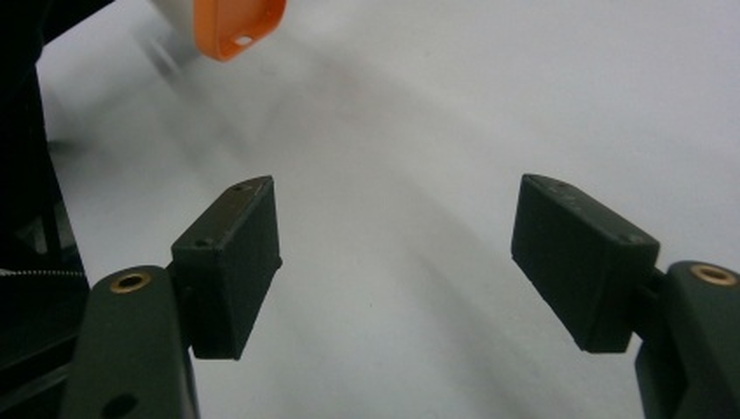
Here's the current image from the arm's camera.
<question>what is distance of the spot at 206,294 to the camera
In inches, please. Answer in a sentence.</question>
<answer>The distance between the lens and the spot at 206,294 is 2.8 in.</answer>
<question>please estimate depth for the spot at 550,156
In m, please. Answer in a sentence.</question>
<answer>The spot at 550,156 lies at roughly 0.181 m from the camera.</answer>
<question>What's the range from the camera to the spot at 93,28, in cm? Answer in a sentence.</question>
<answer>Relative to the camera, the spot at 93,28 sits at a depth of 43.2 cm.</answer>
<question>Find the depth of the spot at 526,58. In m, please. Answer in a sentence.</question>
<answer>The spot at 526,58 lies at roughly 0.220 m from the camera.</answer>
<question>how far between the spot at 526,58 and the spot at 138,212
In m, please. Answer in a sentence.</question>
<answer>From the spot at 526,58 to the spot at 138,212 it is 0.257 m.</answer>
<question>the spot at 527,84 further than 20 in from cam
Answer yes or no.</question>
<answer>no</answer>
